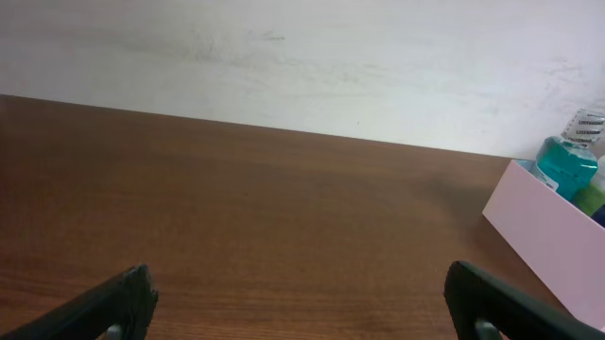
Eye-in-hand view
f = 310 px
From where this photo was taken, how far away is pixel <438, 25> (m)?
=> 0.531 meters
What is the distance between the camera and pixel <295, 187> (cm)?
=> 44.5 centimeters
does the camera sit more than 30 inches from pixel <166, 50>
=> No
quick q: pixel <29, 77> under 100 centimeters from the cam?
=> Yes
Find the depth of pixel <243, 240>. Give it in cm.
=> 34.1 centimeters
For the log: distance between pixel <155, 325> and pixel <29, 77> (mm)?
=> 599 millimeters
